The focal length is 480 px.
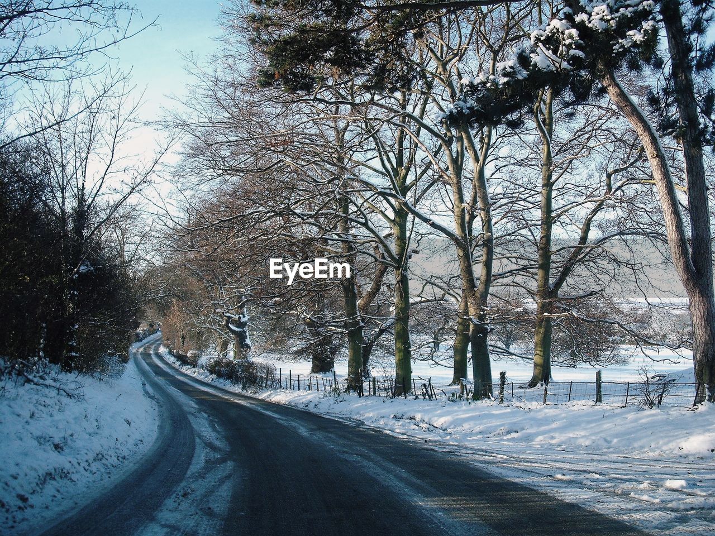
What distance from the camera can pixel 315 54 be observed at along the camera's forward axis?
986 centimetres

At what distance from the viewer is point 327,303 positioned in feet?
84.5

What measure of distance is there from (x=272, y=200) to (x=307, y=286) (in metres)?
4.50

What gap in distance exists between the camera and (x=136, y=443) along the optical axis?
969 centimetres

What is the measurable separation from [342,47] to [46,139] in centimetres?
855

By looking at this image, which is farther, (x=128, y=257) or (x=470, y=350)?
(x=470, y=350)

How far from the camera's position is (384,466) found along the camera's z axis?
7.46 meters

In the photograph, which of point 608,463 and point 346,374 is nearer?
point 608,463

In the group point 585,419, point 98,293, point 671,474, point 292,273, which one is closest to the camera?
point 671,474

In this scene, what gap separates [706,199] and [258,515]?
9883 mm

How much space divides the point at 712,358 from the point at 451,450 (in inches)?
213

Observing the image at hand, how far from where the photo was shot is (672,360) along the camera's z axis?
13.9 metres

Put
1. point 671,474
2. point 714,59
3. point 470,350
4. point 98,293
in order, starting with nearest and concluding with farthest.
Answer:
1. point 671,474
2. point 714,59
3. point 98,293
4. point 470,350

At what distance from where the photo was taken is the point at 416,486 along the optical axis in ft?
20.4

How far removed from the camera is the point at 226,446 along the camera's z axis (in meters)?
9.62

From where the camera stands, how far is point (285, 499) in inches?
225

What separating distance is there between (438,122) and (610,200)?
6.45 meters

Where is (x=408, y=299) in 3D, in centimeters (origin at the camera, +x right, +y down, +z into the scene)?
(202, 125, 1911)

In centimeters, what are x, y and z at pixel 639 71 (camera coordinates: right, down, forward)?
(533, -370, 913)

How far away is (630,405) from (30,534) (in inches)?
441

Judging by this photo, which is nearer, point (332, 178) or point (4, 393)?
point (4, 393)

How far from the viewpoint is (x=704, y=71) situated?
8.45 metres

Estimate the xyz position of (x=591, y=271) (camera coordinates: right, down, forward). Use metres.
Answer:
(9.14, 0.12, 18.88)
